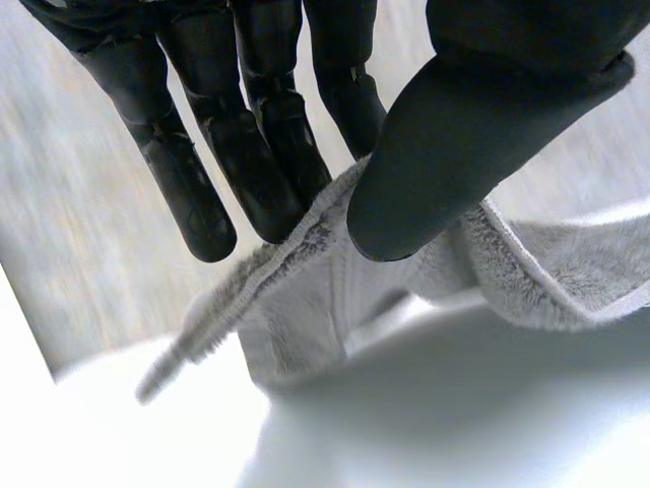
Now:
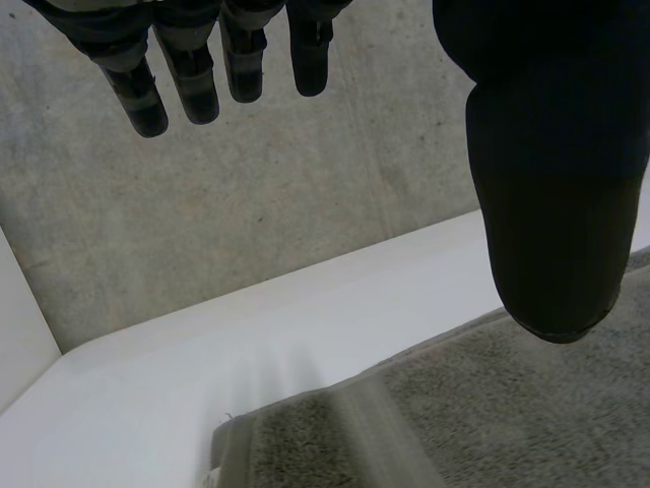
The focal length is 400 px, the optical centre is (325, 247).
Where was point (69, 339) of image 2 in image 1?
[60, 357]
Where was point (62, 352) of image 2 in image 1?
[54, 372]
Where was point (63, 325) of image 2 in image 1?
[56, 347]
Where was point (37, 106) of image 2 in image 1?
[38, 133]
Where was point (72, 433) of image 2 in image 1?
out of view
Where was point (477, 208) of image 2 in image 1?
hidden
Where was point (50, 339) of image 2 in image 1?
[42, 361]
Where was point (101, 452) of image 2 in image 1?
out of view
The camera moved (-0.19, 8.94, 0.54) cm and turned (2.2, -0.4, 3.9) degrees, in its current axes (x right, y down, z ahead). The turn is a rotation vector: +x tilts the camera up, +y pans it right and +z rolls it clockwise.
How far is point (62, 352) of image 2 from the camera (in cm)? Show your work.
In image 1: (54, 372)
Lens distortion: small
Without the rotation = (54, 372) rotated by (-2.2, 0.4, -3.9) degrees = (64, 407)
Parallax in y = 407 - 352 = 55 px
Pixels from centre = 407 - 247 = 160 px
Depth = (focal length · move down - pixels from centre · move ahead) / parallax = (400 · 8.94 - 160 · 0.54) / 55 = (3576 - 86.4) / 55 = 3489.6 / 55 = 63.4 cm
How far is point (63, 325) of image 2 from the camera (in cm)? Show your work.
In image 1: (56, 347)
Lens distortion: small
Without the rotation = (56, 347) rotated by (-2.2, 0.4, -3.9) degrees = (65, 381)
Parallax in y = 381 - 325 = 56 px
Pixels from centre = 381 - 247 = 134 px
Depth = (focal length · move down - pixels from centre · move ahead) / parallax = (400 · 8.94 - 134 · 0.54) / 56 = (3576 - 72.36) / 56 = 3503.64 / 56 = 62.6 cm
